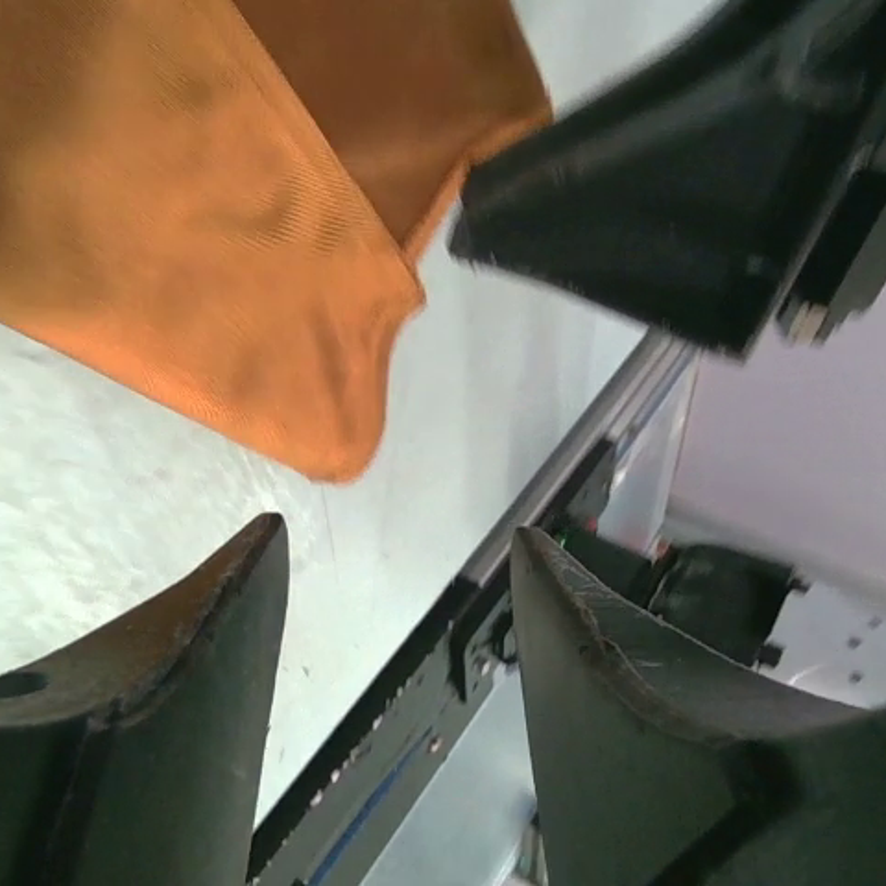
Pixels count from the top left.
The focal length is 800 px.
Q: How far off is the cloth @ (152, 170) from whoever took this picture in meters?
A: 0.168
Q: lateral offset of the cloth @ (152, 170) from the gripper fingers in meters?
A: 0.053 left
